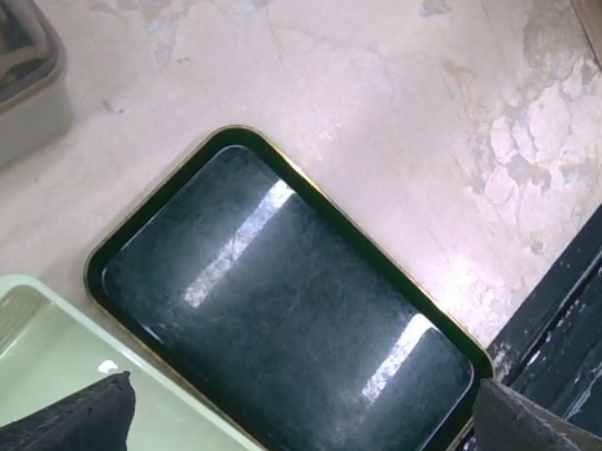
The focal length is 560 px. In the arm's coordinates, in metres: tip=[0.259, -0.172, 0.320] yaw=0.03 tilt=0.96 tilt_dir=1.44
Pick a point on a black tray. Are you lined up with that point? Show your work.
Black tray: at (239, 274)
Going straight down, the gripper lands at: (237, 363)
Error right in the image ≈ 0.000 m
Error up in the image ≈ 0.072 m
Image right, in the arm's axes = (cos(yaw), sin(yaw)) = (cos(0.03), sin(0.03)) = (1.000, 0.030)
Image up, in the arm's axes = (-sin(yaw), cos(yaw)) = (-0.030, 1.000)
Move = error right × image right + error up × image up = 0.000 × (1.000, 0.030) + 0.072 × (-0.030, 1.000) = (-0.002, 0.072) m
Target = tip + move = (0.259, -0.172) + (-0.002, 0.072) = (0.257, -0.100) m
Distance to move = √((-0.002)² + 0.072²) = 0.072 m
Lined up (within 0.02 m)? 0.072 ≥ 0.02, so no
